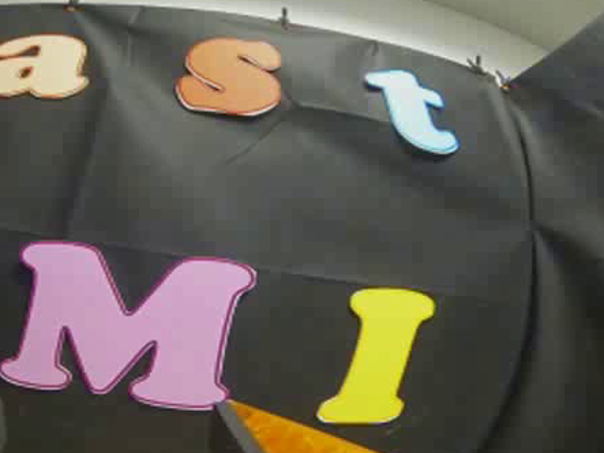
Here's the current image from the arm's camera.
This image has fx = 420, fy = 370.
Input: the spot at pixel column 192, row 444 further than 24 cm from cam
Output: yes
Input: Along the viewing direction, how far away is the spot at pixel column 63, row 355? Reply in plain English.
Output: 52.1 cm, roughly.
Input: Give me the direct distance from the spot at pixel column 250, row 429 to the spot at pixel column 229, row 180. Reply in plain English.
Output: Straight line: 58.8 cm.
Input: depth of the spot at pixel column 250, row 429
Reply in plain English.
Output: About 11.7 cm.
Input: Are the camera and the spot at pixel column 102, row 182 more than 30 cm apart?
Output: yes
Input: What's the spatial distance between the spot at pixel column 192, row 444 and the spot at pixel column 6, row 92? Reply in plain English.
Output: It's about 81.8 cm.
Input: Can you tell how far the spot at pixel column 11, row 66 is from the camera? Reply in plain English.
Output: 62.1 cm or so.
